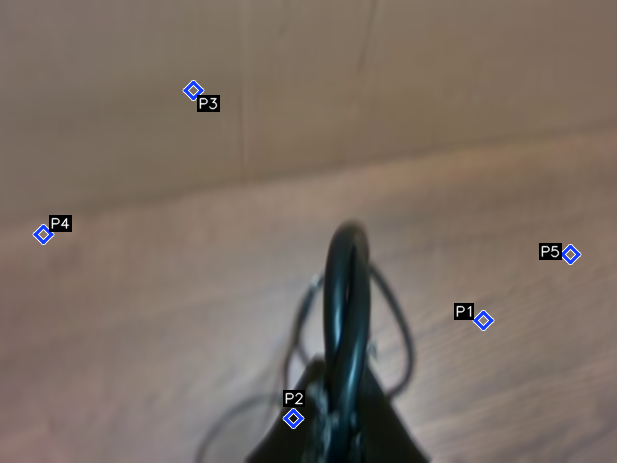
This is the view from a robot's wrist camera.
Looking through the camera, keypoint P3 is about 46.5 cm away.
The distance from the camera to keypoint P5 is 59.7 cm.
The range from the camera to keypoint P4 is 55.7 cm.
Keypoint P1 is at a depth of 53.4 cm.
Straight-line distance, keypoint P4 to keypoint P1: 57.8 cm.
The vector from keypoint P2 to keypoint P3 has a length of 45.4 cm.
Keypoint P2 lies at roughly 6.6 cm from the camera.
